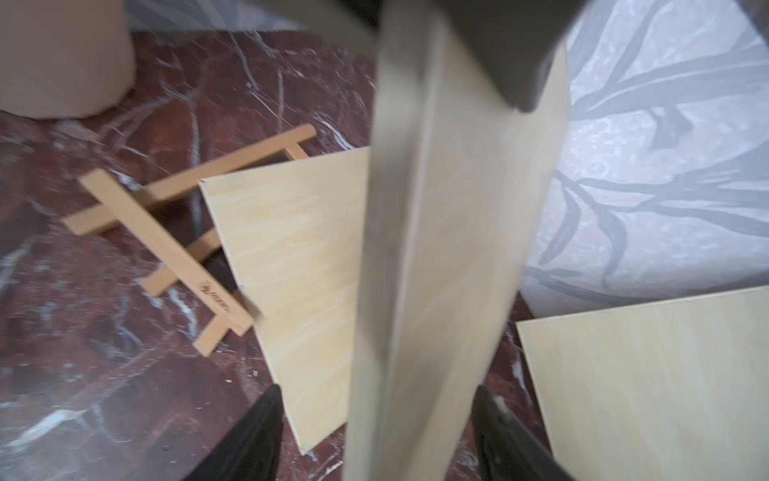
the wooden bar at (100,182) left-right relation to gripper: Left.
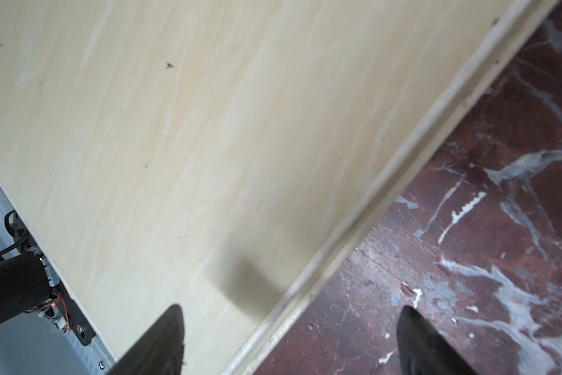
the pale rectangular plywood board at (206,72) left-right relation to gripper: Left.
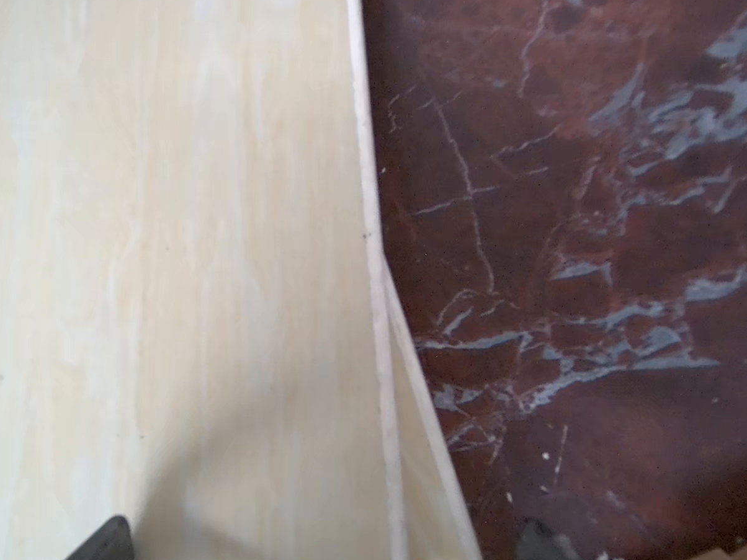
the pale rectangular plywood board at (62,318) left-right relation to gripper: Left.
